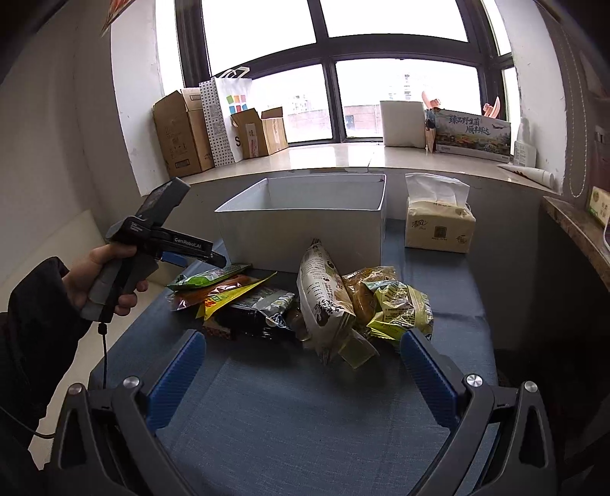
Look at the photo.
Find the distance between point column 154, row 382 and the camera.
The camera is 6.5 cm from point column 154, row 382.
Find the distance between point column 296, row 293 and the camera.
The camera is 36.8 cm from point column 296, row 293.
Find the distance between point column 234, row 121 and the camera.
The camera is 81.4 cm from point column 234, row 121.
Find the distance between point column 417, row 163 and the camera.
The camera is 49.0 cm from point column 417, row 163.
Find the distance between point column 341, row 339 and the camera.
The camera is 22.4 cm from point column 341, row 339.
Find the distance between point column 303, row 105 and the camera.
The camera is 93.6 cm from point column 303, row 105.
